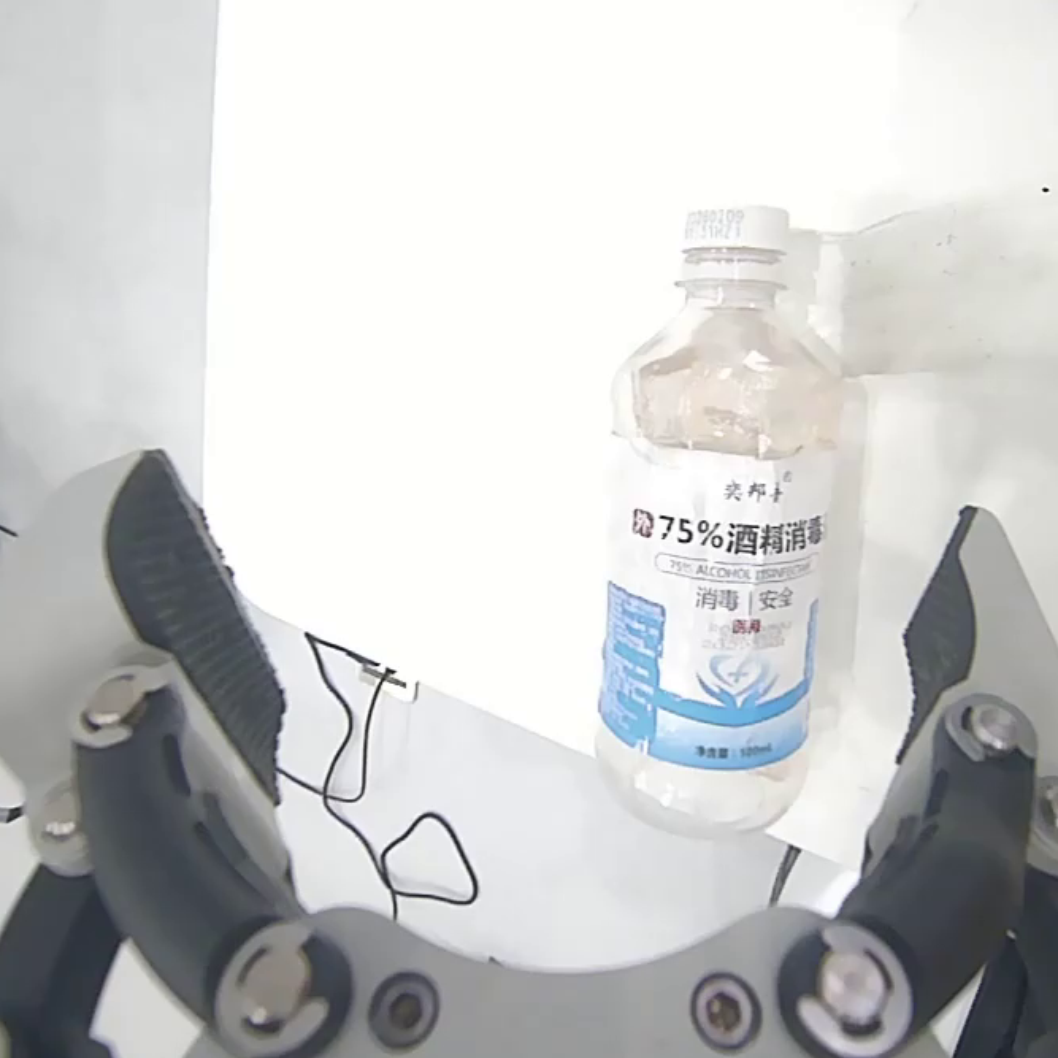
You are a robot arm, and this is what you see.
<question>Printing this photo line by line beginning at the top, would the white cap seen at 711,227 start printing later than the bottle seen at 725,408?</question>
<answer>no</answer>
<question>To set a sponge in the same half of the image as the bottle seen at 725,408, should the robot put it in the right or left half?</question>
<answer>right</answer>
